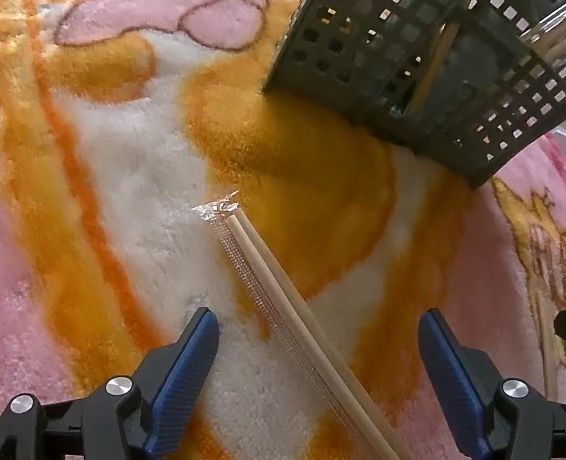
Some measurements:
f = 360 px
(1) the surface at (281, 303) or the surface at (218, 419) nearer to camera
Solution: surface at (218, 419)
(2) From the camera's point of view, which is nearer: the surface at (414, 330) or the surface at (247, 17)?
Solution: surface at (414, 330)
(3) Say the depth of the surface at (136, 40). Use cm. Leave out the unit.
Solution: 17.1
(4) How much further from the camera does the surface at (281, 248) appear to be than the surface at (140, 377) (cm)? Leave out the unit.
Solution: 6.6
